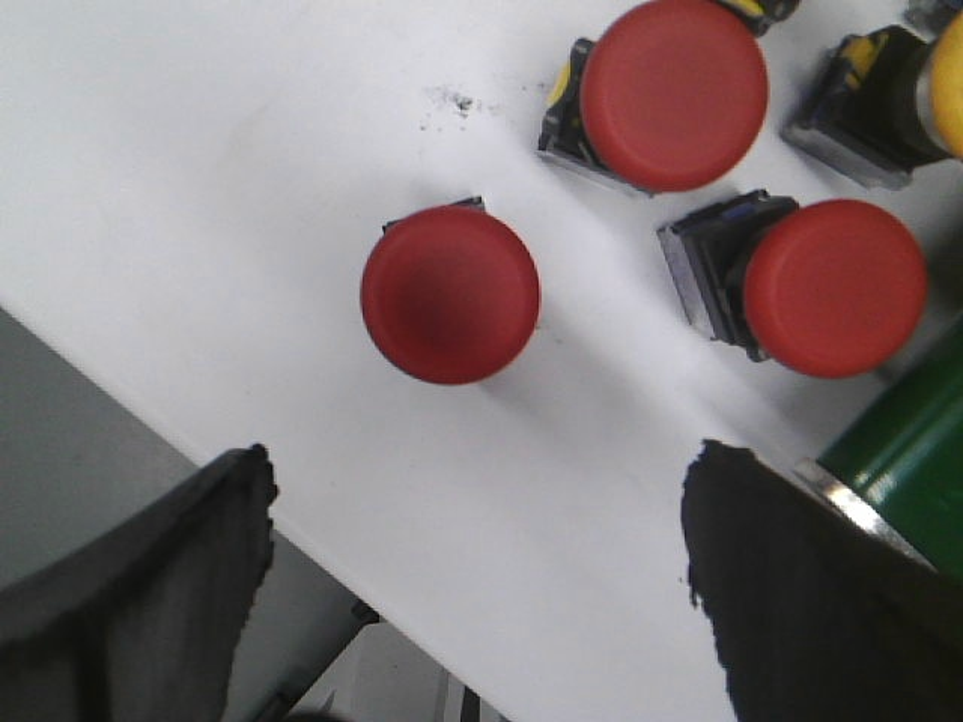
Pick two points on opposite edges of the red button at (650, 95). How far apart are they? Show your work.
True size ≈ 3.8 cm
Edges: (581, 95), (766, 95)
Size in pixels = 766 − 581 = 185 px
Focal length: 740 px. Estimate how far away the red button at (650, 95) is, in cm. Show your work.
Depth = focal length × true size ÷ size in pixels = 740 × 3.8 ÷ 185 = 15.2 cm
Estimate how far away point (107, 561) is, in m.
0.078
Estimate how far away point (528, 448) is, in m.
0.239
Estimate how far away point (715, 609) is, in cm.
11.0
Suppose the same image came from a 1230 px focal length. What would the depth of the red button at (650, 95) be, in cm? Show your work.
Depth = focal length × true size ÷ size in pixels = 1230 × 3.8 ÷ 185 = 25.3 cm
